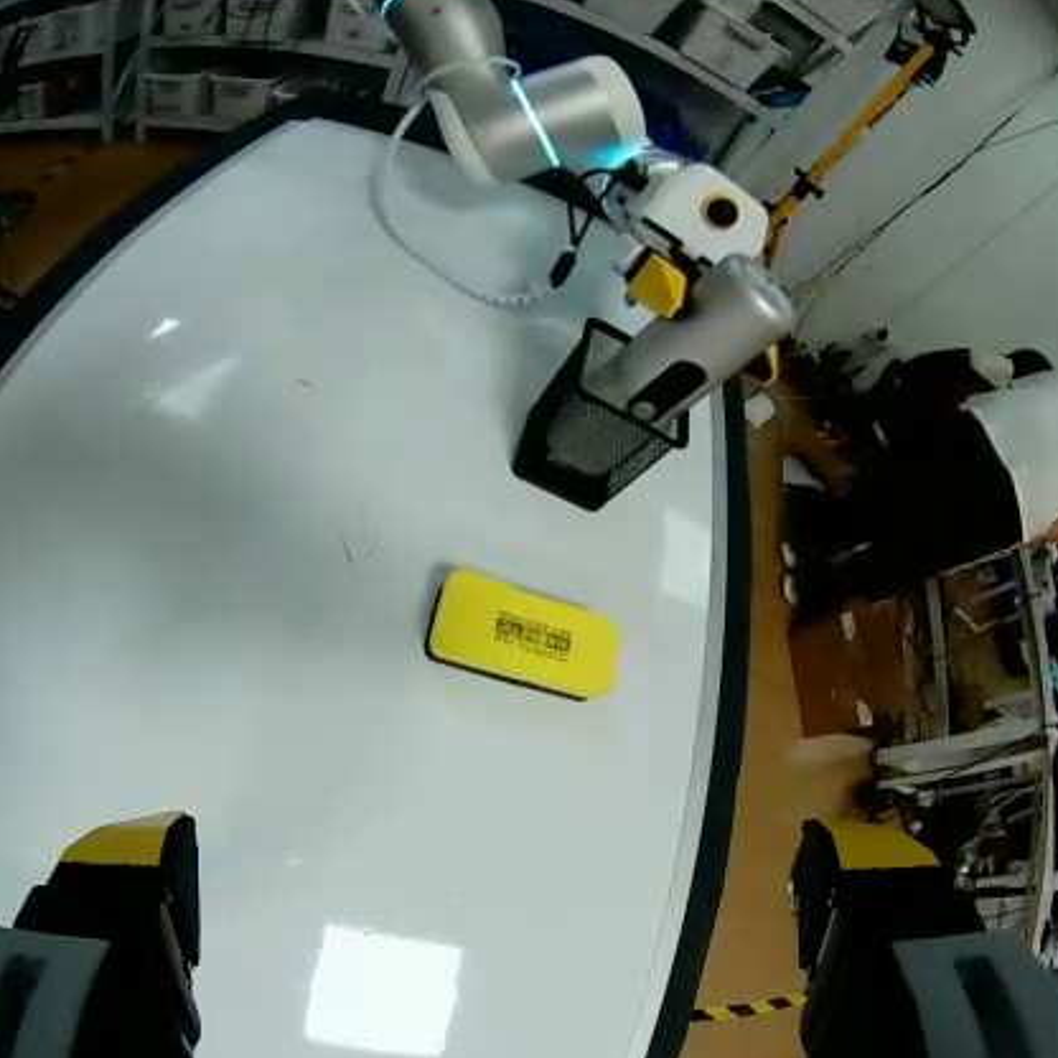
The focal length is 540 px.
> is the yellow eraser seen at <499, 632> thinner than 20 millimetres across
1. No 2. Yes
1
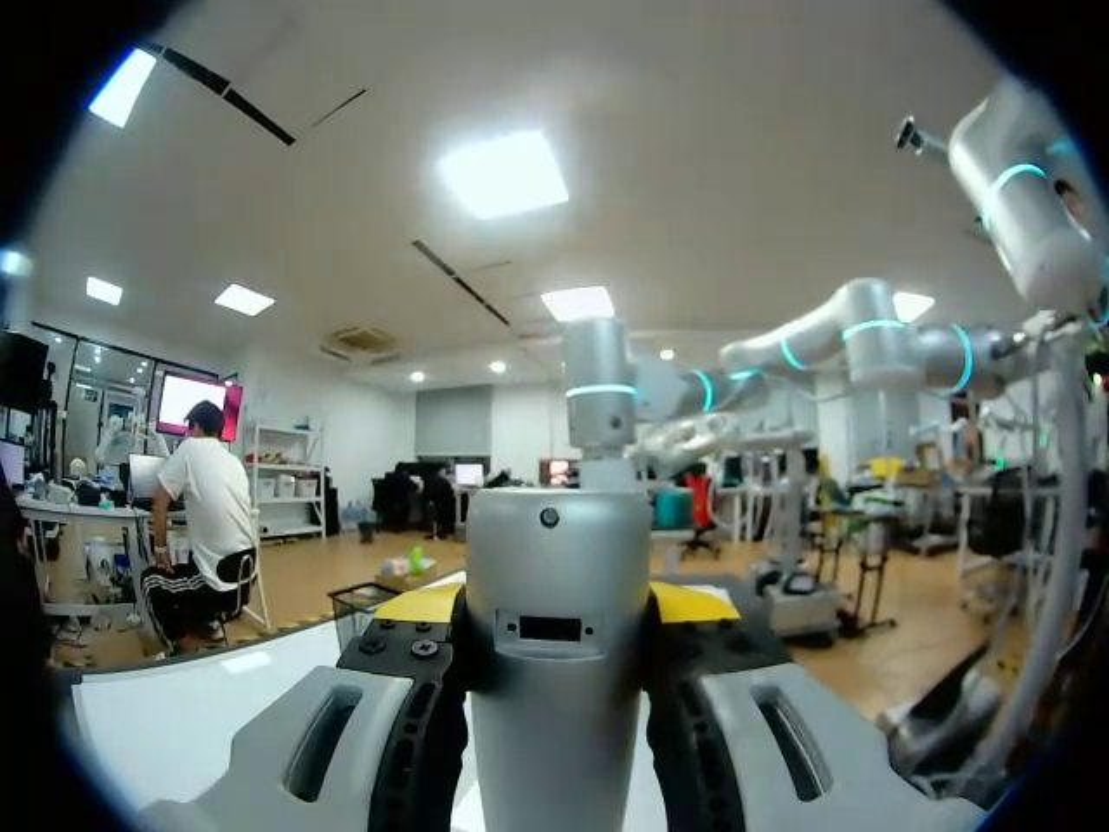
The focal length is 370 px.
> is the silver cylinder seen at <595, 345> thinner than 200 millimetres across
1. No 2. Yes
2
